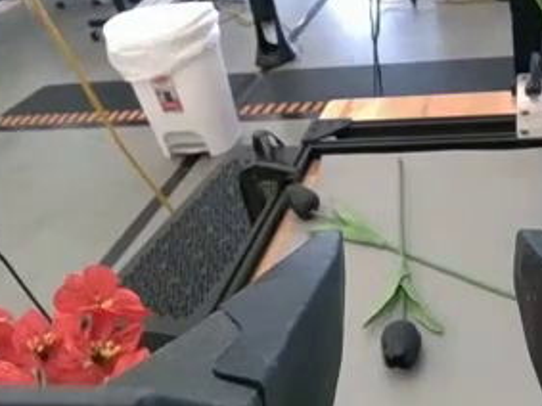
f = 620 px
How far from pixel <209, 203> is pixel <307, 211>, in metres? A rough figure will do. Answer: 0.64 metres
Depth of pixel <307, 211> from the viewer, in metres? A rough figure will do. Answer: 0.74 metres
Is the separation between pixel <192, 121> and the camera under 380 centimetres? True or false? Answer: true
